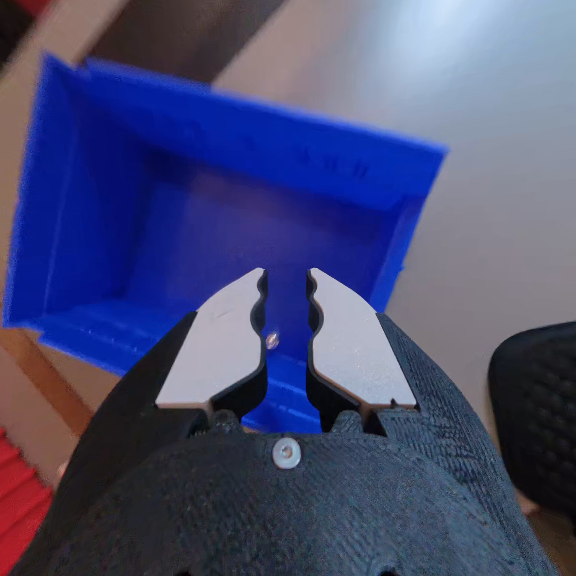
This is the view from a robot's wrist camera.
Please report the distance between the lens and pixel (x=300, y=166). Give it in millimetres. ~206 millimetres
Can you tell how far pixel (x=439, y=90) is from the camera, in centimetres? ~22.7 centimetres
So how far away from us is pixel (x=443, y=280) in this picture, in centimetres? ~24.2 centimetres
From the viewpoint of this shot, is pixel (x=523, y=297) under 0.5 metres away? yep
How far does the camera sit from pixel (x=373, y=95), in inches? ~9.3 inches
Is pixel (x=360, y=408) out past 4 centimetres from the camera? yep
